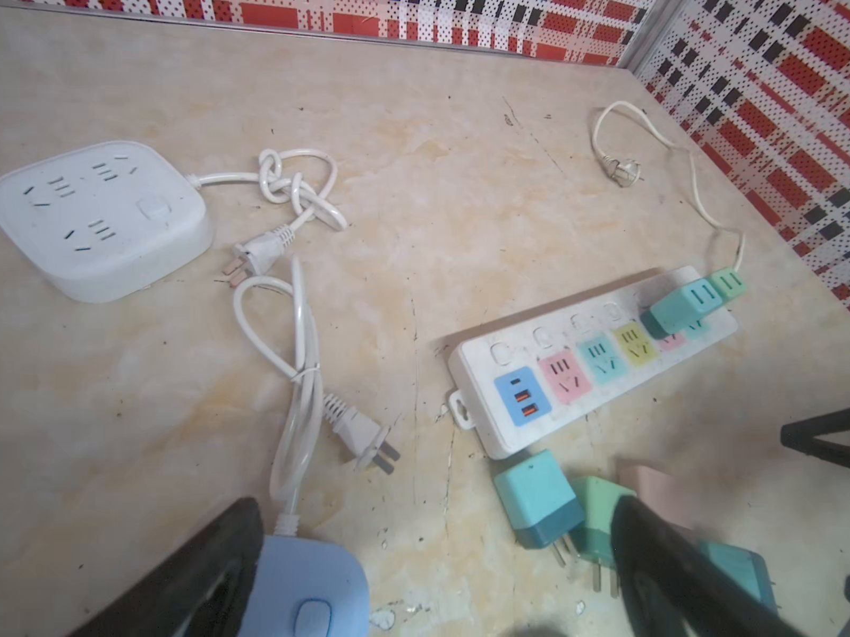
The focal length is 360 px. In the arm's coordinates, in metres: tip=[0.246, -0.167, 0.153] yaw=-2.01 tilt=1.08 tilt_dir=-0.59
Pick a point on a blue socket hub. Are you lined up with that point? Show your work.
Blue socket hub: at (303, 585)
Where the gripper would land if it went straight down: (367, 547)
Gap right in the picture ≈ -0.032 m
Gap up in the picture ≈ -0.016 m
Picture right, in the arm's axes = (cos(yaw), sin(yaw)) = (cos(-2.01), sin(-2.01)) = (-0.425, -0.905)
Picture up, in the arm's axes = (-sin(yaw), cos(yaw)) = (0.905, -0.425)
Move = gap right × picture right + gap up × picture up = -0.032 × (-0.425, -0.905) + (-0.016) × (0.905, -0.425) = (-0.001, 0.036) m
New position = tip + move = (0.246, -0.167) + (-0.001, 0.036) = (0.245, -0.131) m
Length of the move = √((-0.001)² + 0.036²) = 0.036 m
Lined up (within 0.02 m)? 0.036 ≥ 0.02, so no
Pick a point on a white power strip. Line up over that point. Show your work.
White power strip: at (476, 376)
Where the gripper would land if it went straight down: (367, 547)
Gap right in the picture ≈ 0.062 m
Gap up in the picture ≈ 0.094 m
Picture right, in the arm's axes = (cos(yaw), sin(yaw)) = (cos(-2.01), sin(-2.01)) = (-0.425, -0.905)
Picture up, in the arm's axes = (-sin(yaw), cos(yaw)) = (0.905, -0.425)
Move = gap right × picture right + gap up × picture up = 0.062 × (-0.425, -0.905) + 0.094 × (0.905, -0.425) = (0.059, -0.096) m
New position = tip + move = (0.246, -0.167) + (0.059, -0.096) = (0.305, -0.263) m
Length of the move = √(0.059² + (-0.096)²) = 0.113 m
Already lined up (within 0.02 m)? 0.113 ≥ 0.02, so no
